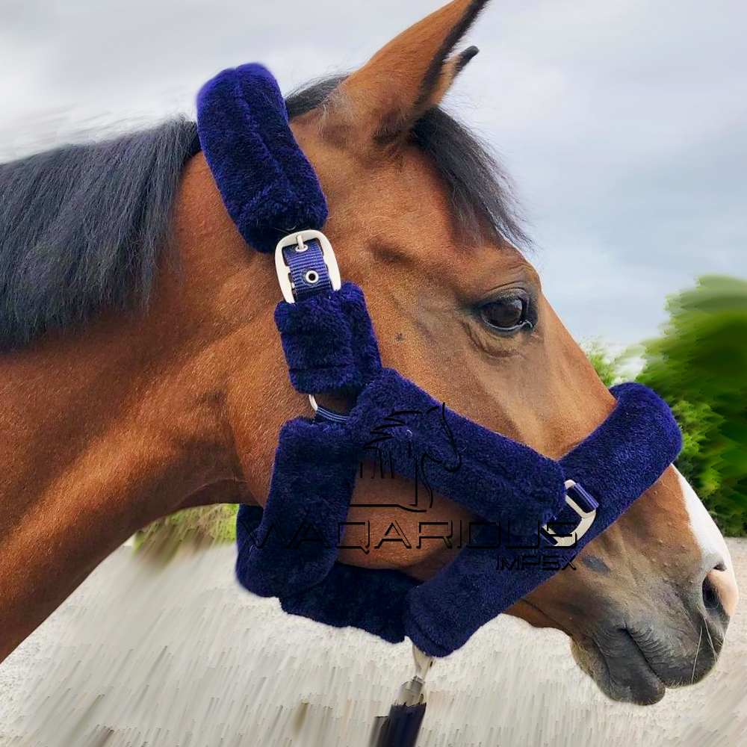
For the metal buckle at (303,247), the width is 46 millimetres.
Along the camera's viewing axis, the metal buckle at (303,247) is 775 millimetres out.
